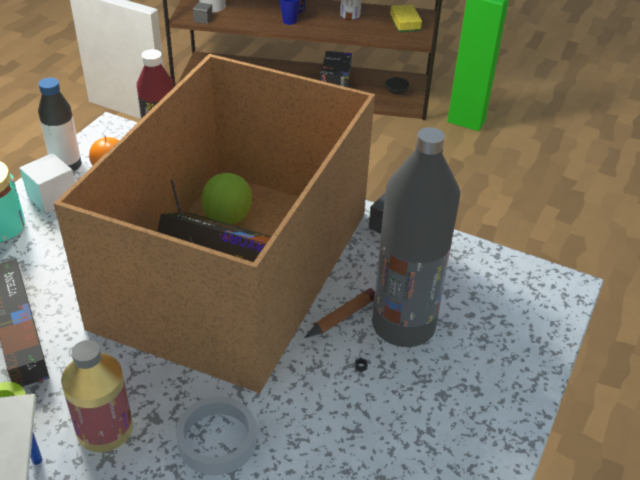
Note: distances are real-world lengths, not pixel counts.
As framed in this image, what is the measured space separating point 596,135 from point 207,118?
5.923 feet

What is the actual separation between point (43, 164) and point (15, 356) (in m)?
0.368

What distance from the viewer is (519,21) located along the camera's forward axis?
328.0 cm

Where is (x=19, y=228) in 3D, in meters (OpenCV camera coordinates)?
(-0.448, -0.017, 1.234)

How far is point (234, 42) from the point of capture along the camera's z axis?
3.089 m

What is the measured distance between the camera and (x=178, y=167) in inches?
48.00

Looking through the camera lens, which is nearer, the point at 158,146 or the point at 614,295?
the point at 158,146

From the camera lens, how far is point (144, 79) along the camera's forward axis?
1319 mm

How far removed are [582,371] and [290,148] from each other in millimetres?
1071

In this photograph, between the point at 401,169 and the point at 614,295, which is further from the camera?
the point at 614,295

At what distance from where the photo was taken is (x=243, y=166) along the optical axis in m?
1.330

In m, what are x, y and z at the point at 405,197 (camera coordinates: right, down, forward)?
(0.098, -0.049, 0.948)

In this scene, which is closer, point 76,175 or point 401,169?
point 401,169

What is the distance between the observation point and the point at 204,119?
125.6 cm

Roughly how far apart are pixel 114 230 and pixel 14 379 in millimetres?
243

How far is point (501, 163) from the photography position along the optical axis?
2.576 m

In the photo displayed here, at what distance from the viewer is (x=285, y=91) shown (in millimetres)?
1203

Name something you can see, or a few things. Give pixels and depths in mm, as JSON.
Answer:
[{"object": "box", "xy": [19, 329], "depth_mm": 1055}, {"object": "marker", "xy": [342, 313], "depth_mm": 1121}]
